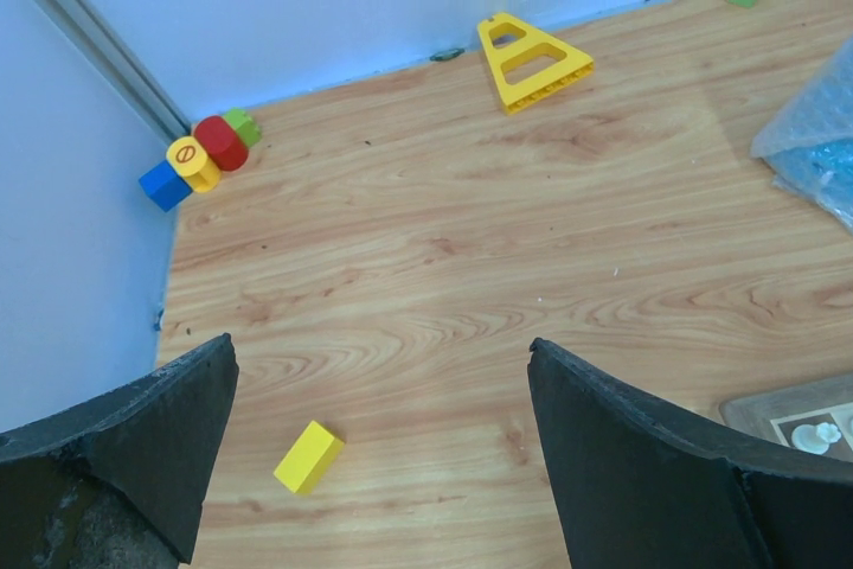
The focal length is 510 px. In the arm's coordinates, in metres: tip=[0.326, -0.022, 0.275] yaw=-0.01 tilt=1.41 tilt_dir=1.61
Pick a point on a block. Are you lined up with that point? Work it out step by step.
Block: at (302, 467)
Going straight down, the gripper lands at: (483, 483)
Offset right in the picture ≈ -0.131 m
Offset up in the picture ≈ 0.013 m
Picture right, in the arm's axes = (cos(yaw), sin(yaw)) = (cos(-0.01), sin(-0.01)) = (1.000, -0.010)
Picture up, in the arm's axes = (-sin(yaw), cos(yaw)) = (0.010, 1.000)
Move = offset right × picture right + offset up × picture up = -0.131 × (1.000, -0.010) + 0.013 × (0.010, 1.000) = (-0.131, 0.014) m
New position = tip + move = (0.326, -0.022) + (-0.131, 0.014) = (0.195, -0.008) m
Length of the move = √((-0.131)² + 0.014²) = 0.132 m
Lined up (within 0.02 m)? 0.132 ≥ 0.02, so no
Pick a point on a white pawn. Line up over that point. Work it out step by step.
White pawn: at (815, 438)
Going straight down, the gripper lands at: (483, 483)
Offset right in the picture ≈ 0.202 m
Offset up in the picture ≈ 0.013 m
Picture right, in the arm's axes = (cos(yaw), sin(yaw)) = (cos(-0.01), sin(-0.01)) = (1.000, -0.010)
Picture up, in the arm's axes = (-sin(yaw), cos(yaw)) = (0.010, 1.000)
Move = offset right × picture right + offset up × picture up = 0.202 × (1.000, -0.010) + 0.013 × (0.010, 1.000) = (0.202, 0.011) m
New position = tip + move = (0.326, -0.022) + (0.202, 0.011) = (0.528, -0.011) m
Length of the move = √(0.202² + 0.011²) = 0.202 m
Lined up to begin with (within 0.02 m)? 0.202 ≥ 0.02, so no
